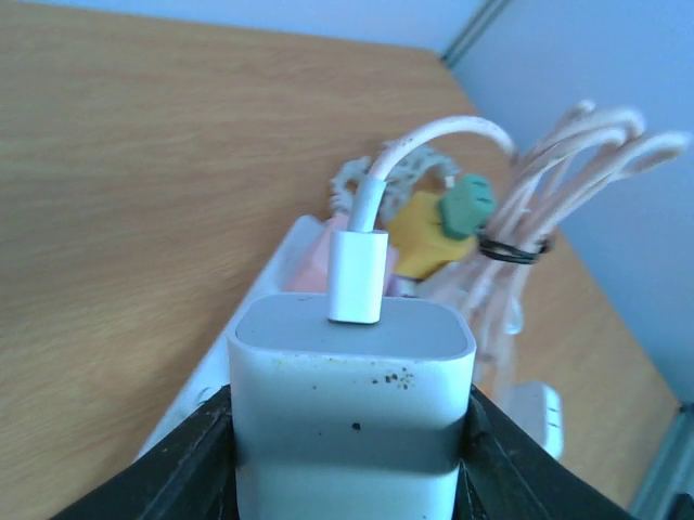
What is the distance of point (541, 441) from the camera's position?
0.33 metres

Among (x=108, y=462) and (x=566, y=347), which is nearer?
(x=108, y=462)

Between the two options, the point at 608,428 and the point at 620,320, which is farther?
the point at 620,320

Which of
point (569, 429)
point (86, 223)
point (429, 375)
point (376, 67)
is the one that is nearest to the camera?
point (429, 375)

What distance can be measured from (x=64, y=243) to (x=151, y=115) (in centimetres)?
15.4

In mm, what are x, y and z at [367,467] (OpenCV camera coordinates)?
(4, 34, 68)

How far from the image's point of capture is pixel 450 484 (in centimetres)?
7.4

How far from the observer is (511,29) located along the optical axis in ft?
2.35

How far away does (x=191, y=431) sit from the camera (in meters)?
0.07

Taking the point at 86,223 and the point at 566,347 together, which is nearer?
the point at 86,223

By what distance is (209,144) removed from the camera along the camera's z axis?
0.41 meters

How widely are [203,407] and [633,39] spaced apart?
75.8cm

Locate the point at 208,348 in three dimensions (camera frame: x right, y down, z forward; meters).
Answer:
(-0.101, 0.069, 0.318)

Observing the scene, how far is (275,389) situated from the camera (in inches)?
2.58

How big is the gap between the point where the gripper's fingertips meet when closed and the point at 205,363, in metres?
0.21

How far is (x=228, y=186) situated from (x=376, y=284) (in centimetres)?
34.9

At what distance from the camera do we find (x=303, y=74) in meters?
0.54

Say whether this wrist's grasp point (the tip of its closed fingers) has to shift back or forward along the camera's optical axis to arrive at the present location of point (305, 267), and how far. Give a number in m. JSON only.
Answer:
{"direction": "forward", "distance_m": 0.207}

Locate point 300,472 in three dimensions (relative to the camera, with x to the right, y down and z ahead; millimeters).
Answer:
(-7, 35, 68)

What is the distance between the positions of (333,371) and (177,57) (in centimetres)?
47.6

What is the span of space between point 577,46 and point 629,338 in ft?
1.49

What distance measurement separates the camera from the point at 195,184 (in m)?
0.38

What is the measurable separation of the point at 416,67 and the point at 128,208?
0.55 m

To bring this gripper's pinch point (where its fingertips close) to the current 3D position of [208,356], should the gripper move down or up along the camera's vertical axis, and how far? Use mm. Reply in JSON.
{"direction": "down", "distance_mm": 34}

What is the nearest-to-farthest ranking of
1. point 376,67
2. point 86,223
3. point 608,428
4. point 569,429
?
point 86,223 → point 569,429 → point 608,428 → point 376,67

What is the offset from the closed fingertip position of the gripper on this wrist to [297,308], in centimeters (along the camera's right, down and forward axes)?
(-0.9, -2.4, -1.4)

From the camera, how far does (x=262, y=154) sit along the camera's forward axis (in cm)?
44.0
